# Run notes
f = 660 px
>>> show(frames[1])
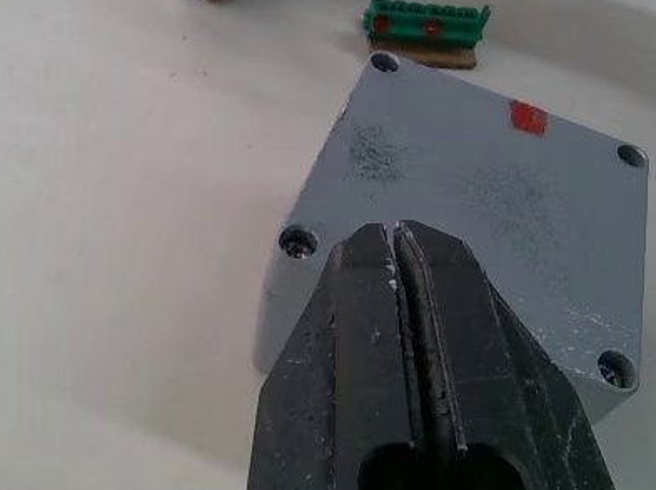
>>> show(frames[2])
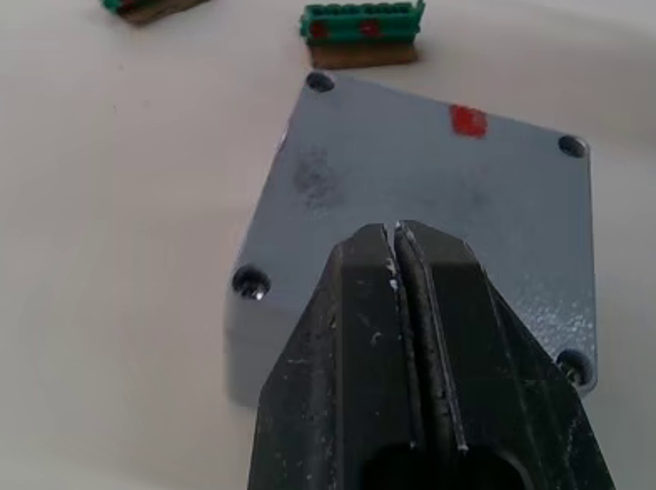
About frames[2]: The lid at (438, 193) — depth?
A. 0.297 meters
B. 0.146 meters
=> B. 0.146 meters
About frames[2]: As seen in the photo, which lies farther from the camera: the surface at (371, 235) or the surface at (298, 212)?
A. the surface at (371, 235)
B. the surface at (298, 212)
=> B. the surface at (298, 212)
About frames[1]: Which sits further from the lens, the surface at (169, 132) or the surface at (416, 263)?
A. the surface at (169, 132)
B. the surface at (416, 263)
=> A. the surface at (169, 132)
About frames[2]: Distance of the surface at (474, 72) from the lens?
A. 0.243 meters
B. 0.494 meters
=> A. 0.243 meters
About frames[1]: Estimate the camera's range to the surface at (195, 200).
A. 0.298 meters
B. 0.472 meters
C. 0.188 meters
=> C. 0.188 meters
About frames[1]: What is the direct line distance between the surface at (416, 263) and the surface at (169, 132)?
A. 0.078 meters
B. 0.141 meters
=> B. 0.141 meters
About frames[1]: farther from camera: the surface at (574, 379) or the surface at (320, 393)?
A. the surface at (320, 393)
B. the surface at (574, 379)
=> B. the surface at (574, 379)
